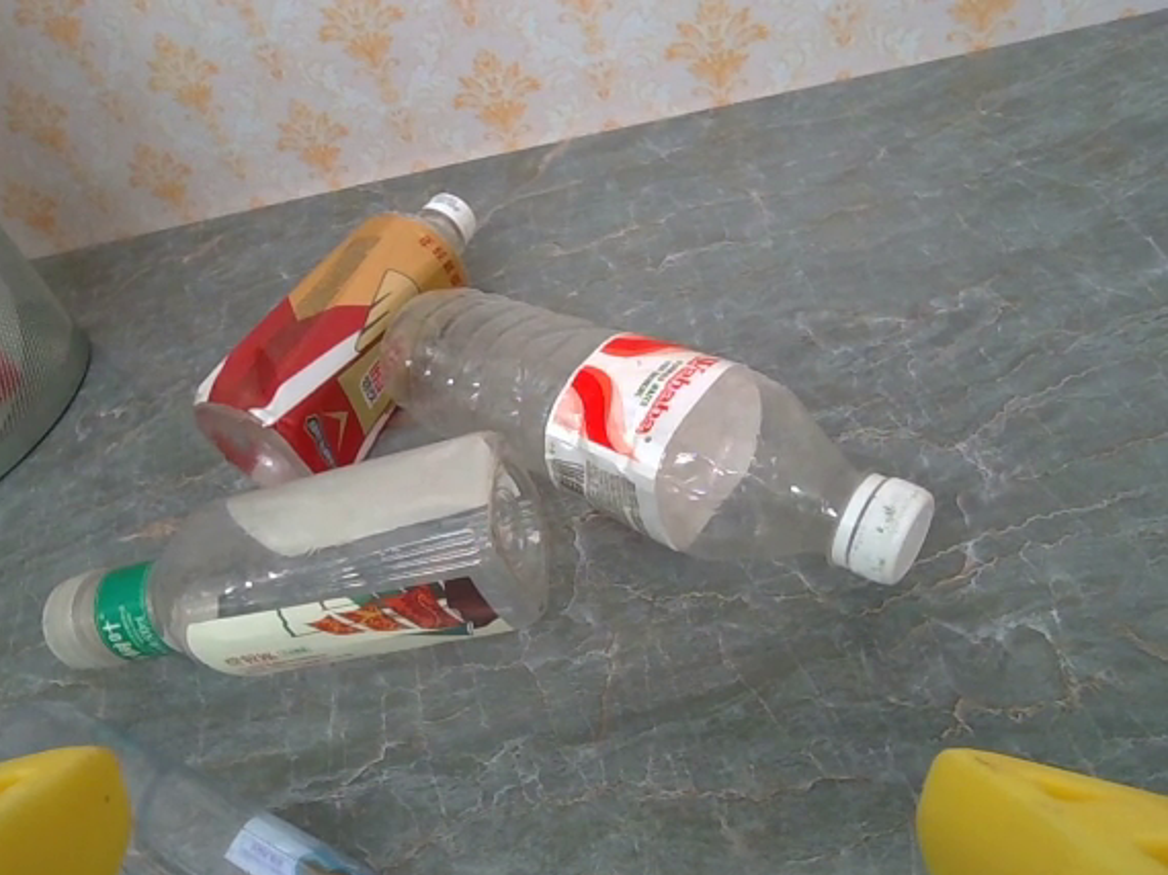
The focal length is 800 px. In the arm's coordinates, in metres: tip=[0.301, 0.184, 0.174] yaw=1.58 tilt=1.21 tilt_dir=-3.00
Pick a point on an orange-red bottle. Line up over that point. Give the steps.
Orange-red bottle: pixel (324, 341)
Where the gripper would land: below the image
Gap right in the image ≈ -0.124 m
Gap up in the image ≈ 0.245 m
Image right, in the arm's axes = (cos(yaw), sin(yaw)) = (cos(1.58), sin(1.58)) = (-0.009, 1.000)
Image up, in the arm's axes = (-sin(yaw), cos(yaw)) = (-1.000, -0.009)
Move = gap right · image right + gap up · image up = -0.124 · (-0.009, 1.000) + 0.245 · (-1.000, -0.009) = (-0.244, -0.126) m
New position = tip + move = (0.301, 0.184) + (-0.244, -0.126) = (0.057, 0.058) m
Distance to move = √((-0.244)² + (-0.126)²) = 0.275 m
Lined up before the move (within 0.02 m)? 0.275 ≥ 0.02, so no
